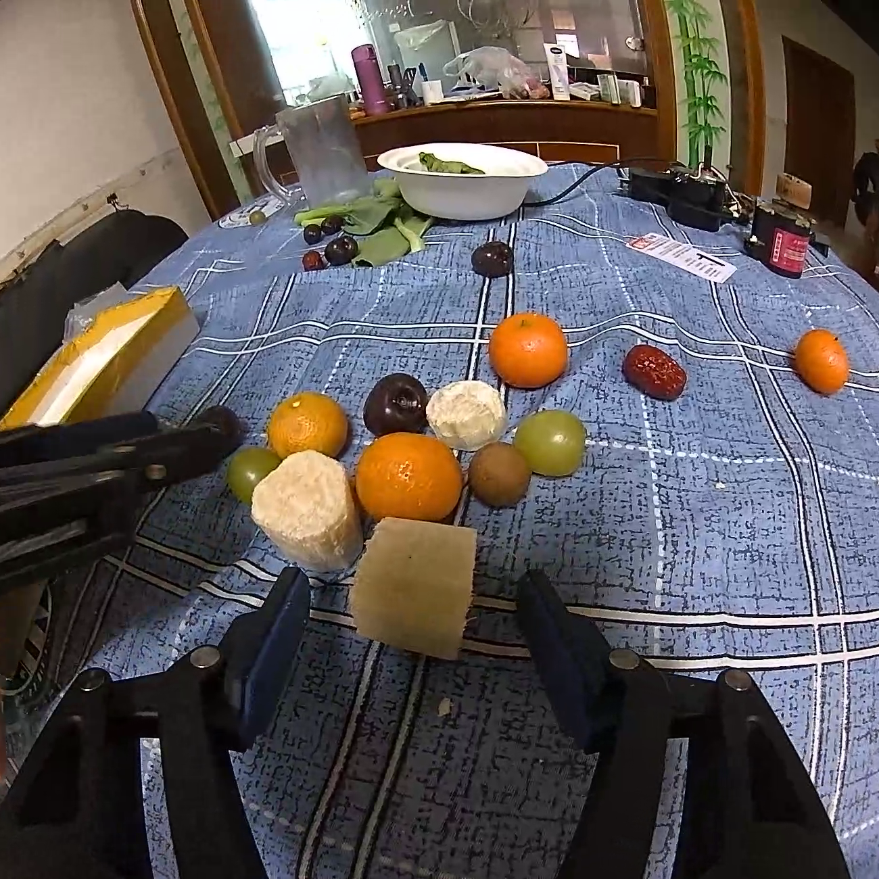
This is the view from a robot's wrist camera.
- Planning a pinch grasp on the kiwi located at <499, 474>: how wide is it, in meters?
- 0.021 meters
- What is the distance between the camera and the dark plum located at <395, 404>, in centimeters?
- 16.1 centimeters
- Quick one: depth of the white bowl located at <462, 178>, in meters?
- 0.260 meters
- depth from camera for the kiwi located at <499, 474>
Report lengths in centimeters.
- 13.2 centimeters
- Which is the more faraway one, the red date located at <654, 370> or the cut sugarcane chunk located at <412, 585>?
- the red date
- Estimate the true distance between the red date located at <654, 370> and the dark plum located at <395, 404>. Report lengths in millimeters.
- 112 millimeters
